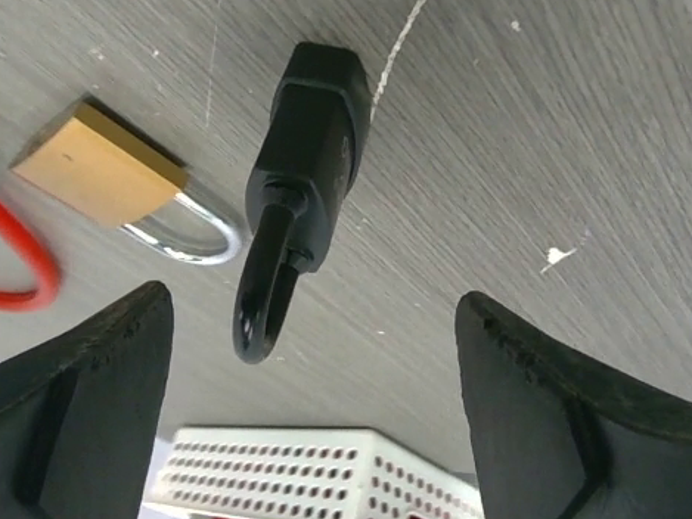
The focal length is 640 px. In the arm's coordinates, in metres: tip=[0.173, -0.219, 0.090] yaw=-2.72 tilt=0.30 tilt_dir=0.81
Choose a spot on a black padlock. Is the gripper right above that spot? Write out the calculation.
Black padlock: pixel (304, 168)
Spot straight below the gripper: (384, 71)
Error right in the image: about -0.012 m
Error up in the image: about 0.003 m
Image right, in the arm's axes = (cos(yaw), sin(yaw)) = (cos(-2.72), sin(-2.72)) = (-0.912, -0.409)
Image up, in the arm's axes = (-sin(yaw), cos(yaw)) = (0.409, -0.912)
Move = error right * image right + error up * image up = -0.012 * (-0.912, -0.409) + 0.003 * (0.409, -0.912) = (0.012, 0.002) m
Target = tip + move = (0.173, -0.219) + (0.012, 0.002) = (0.185, -0.217) m
Distance to move = sqrt(0.012^2 + 0.002^2) = 0.012 m
Lined up (within 0.02 m)? 0.012 < 0.02, so yes
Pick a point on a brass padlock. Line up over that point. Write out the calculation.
Brass padlock: pixel (87, 161)
Spot straight below the gripper: (384, 71)
Error right in the image: about -0.107 m
Error up in the image: about -0.056 m
Image right, in the arm's axes = (cos(yaw), sin(yaw)) = (cos(-2.72), sin(-2.72)) = (-0.912, -0.409)
Image up, in the arm's axes = (-sin(yaw), cos(yaw)) = (0.409, -0.912)
Move = error right * image right + error up * image up = -0.107 * (-0.912, -0.409) + (-0.056) * (0.409, -0.912) = (0.075, 0.095) m
Target = tip + move = (0.173, -0.219) + (0.075, 0.095) = (0.248, -0.124) m
Distance to move = sqrt(0.075^2 + 0.095^2) = 0.121 m
Lined up to begin with (within 0.02 m)? 0.121 >= 0.02, so no
